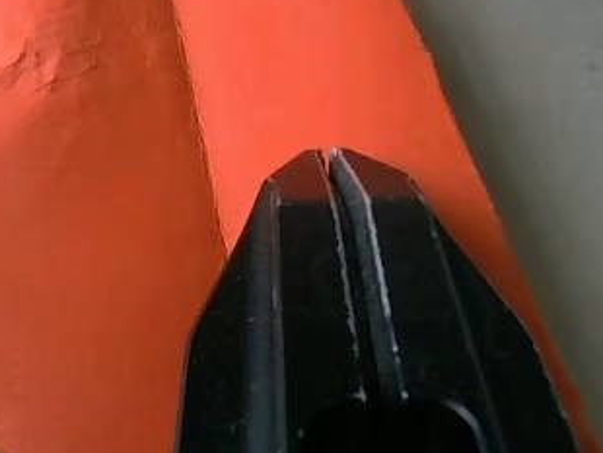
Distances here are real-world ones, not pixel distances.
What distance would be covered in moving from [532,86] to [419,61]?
28 millimetres

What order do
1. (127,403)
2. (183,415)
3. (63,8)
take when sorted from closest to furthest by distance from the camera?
(183,415)
(127,403)
(63,8)

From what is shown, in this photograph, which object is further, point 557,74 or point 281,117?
point 557,74

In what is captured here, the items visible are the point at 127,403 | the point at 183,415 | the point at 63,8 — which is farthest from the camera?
the point at 63,8

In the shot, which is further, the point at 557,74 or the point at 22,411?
the point at 557,74

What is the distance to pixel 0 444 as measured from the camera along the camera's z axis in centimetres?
9.4

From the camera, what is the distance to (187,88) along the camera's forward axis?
0.381 feet

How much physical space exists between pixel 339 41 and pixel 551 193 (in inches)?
1.61

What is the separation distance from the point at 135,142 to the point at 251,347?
55 mm

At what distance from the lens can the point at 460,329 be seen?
0.214 ft

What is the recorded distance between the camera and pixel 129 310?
0.329ft

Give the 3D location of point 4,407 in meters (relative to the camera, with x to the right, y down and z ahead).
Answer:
(-0.037, 0.022, 0.096)

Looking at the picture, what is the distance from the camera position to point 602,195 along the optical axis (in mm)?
122

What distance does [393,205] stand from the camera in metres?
0.075

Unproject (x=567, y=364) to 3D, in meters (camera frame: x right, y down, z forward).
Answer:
(0.037, 0.019, 0.112)

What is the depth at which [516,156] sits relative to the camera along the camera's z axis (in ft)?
0.406

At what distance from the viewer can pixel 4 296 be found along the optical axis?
0.334ft

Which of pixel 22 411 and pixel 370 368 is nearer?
pixel 370 368

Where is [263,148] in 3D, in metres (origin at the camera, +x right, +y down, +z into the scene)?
(-0.005, -0.011, 0.108)

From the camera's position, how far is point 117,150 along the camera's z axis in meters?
0.110

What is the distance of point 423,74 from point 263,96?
23 mm

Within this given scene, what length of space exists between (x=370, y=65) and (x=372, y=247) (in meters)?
0.048
